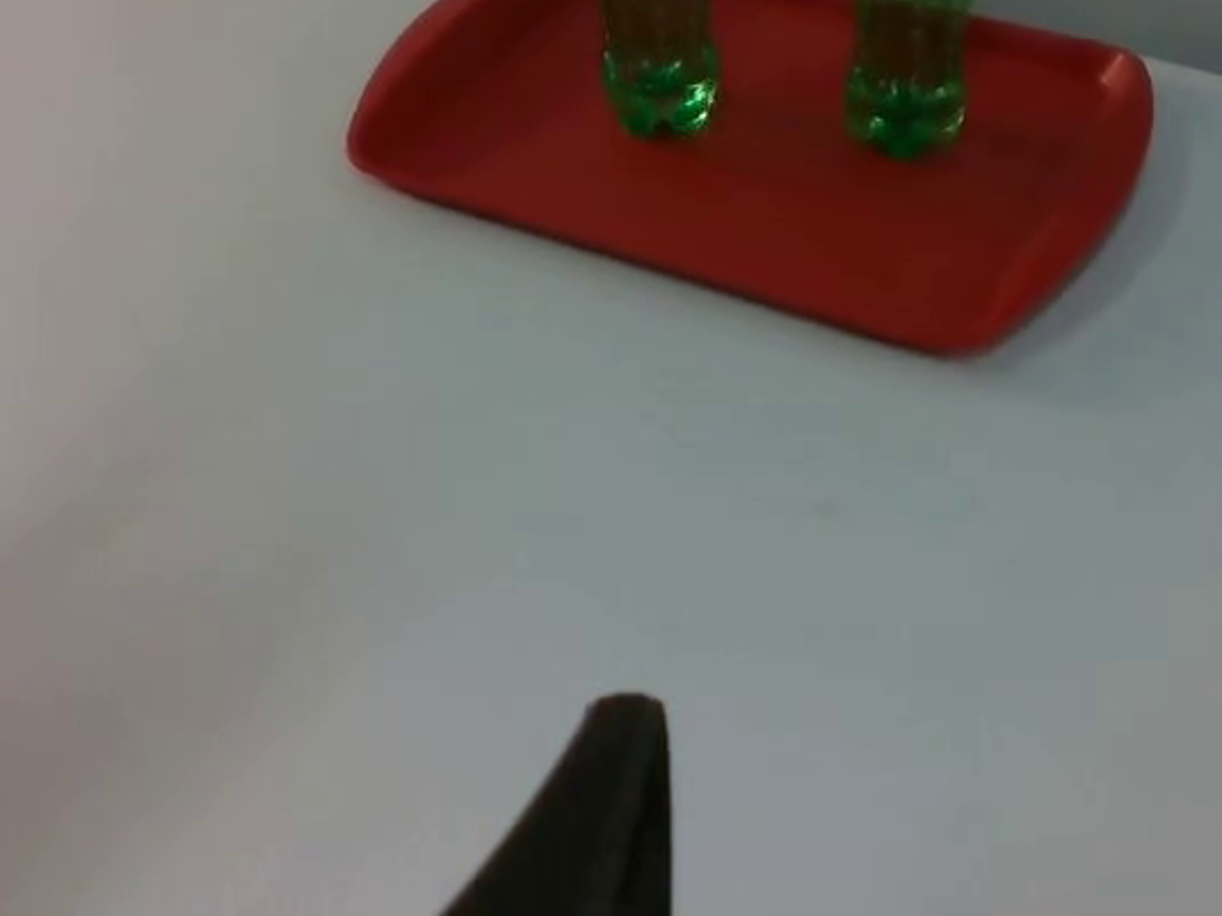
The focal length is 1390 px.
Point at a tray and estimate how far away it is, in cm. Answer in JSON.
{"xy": [777, 209], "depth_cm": 67.0}
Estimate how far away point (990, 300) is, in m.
0.616
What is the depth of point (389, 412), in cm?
58.9
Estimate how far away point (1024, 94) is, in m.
0.732
